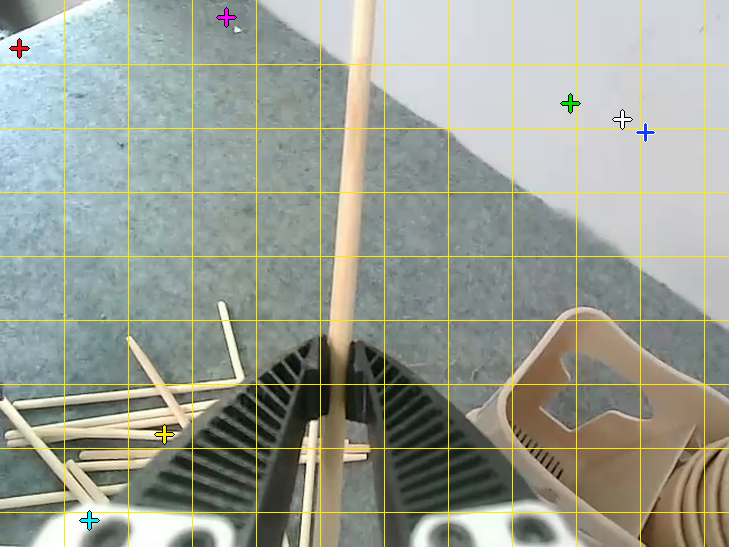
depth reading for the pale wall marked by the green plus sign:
0.407 metres
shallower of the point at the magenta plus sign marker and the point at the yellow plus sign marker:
the point at the yellow plus sign marker
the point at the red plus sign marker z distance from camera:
0.533 metres
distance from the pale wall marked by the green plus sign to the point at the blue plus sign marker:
0.061 metres
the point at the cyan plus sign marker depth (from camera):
0.073 metres
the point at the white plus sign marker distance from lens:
0.386 metres
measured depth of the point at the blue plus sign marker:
0.382 metres
